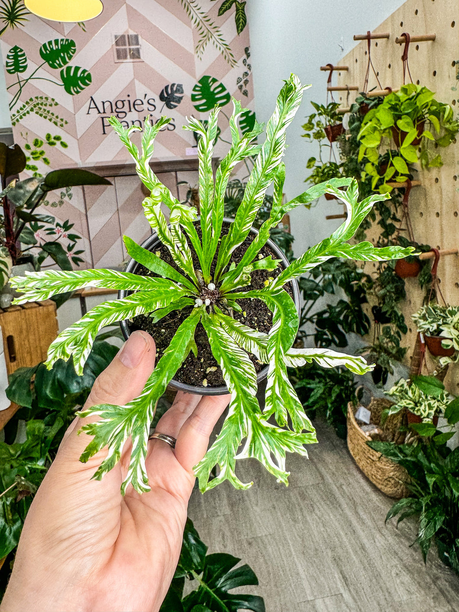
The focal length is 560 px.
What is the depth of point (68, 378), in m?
0.444
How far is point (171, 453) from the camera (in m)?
0.391
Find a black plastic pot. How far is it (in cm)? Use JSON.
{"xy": [192, 388], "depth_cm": 31.8}
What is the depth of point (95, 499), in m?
0.312
